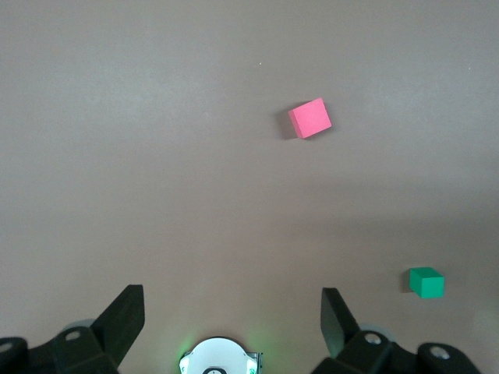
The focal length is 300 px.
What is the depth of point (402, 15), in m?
0.600
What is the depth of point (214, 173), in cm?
65.5
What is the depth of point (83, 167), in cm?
64.9
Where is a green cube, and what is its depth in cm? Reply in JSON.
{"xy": [425, 280], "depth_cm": 65.3}
